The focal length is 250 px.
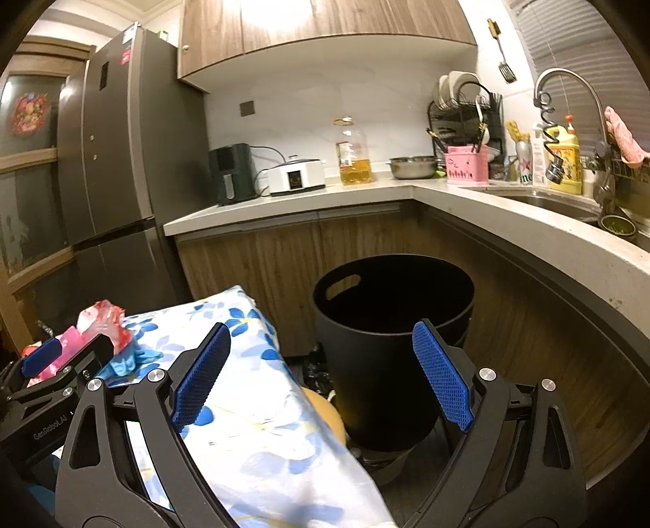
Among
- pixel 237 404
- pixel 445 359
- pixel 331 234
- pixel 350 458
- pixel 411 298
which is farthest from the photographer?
pixel 331 234

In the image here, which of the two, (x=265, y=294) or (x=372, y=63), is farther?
(x=372, y=63)

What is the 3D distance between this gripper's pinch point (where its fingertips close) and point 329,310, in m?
0.264

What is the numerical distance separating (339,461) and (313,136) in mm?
1387

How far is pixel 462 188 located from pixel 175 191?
113.1 cm

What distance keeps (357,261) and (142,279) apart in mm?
902

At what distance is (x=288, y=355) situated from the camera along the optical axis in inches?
42.03

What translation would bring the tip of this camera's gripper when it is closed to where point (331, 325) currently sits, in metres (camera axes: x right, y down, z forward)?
(0.009, 0.036, 0.129)

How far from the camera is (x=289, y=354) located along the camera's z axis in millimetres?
1066

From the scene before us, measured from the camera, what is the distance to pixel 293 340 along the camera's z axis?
1.036m

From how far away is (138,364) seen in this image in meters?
0.282

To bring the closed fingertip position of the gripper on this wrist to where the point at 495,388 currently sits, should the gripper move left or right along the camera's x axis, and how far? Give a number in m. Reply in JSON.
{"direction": "right", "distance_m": 0.057}

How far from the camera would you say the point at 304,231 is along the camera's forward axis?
87.5cm

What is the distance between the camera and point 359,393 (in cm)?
27.9

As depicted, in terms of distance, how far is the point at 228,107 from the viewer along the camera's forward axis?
3.941ft

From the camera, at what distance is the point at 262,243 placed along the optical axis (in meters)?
0.897

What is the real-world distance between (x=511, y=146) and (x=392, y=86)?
0.742m

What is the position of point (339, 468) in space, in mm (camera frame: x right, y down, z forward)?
(15, 191, 164)

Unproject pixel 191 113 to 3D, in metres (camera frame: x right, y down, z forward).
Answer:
(-0.713, -0.791, 1.045)

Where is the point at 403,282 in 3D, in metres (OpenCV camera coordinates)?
(0.144, 0.043, 0.421)

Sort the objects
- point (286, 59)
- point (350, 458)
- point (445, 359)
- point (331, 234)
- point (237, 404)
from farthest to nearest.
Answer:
point (286, 59), point (331, 234), point (237, 404), point (350, 458), point (445, 359)

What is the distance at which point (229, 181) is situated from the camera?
42.71 inches

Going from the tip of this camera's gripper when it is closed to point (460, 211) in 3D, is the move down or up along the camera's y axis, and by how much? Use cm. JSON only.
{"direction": "up", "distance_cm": 13.4}

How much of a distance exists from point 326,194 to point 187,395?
793 millimetres

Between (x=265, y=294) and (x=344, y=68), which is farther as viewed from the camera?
(x=344, y=68)

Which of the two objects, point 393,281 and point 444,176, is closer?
point 393,281

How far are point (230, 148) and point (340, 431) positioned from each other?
1.236 meters
